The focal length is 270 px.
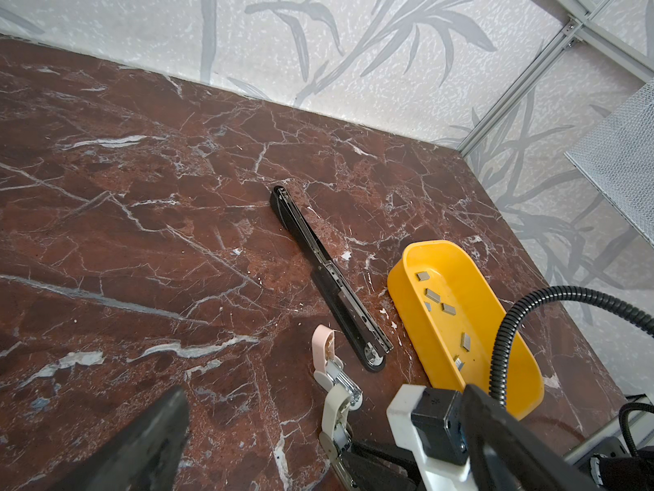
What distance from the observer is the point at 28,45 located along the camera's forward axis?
1.341 feet

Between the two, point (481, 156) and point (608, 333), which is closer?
point (608, 333)

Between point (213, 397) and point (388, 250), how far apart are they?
0.348 meters

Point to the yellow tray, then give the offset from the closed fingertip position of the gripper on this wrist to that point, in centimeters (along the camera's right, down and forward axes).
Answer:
(415, 336), offset (12.9, 7.0, 30.2)

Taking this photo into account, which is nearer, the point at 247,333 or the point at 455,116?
the point at 247,333

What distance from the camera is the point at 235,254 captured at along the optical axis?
36.9 centimetres

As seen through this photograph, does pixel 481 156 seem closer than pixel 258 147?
No

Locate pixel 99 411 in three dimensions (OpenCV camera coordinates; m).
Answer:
(-0.196, 0.134, 0.236)

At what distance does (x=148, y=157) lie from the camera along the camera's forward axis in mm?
392

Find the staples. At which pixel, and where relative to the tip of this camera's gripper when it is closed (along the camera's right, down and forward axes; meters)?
(433,295), offset (0.185, 0.029, 0.384)

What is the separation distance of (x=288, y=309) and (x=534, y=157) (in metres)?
0.819

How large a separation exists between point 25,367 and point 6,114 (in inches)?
12.12

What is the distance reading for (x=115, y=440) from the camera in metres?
0.069

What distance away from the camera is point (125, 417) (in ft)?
0.789

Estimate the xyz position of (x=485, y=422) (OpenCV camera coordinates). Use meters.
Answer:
(0.045, 0.047, 0.080)

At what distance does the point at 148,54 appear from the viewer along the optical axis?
499 millimetres

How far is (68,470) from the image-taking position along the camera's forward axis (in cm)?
21.2

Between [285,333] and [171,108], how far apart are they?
0.402m

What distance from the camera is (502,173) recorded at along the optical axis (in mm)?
851
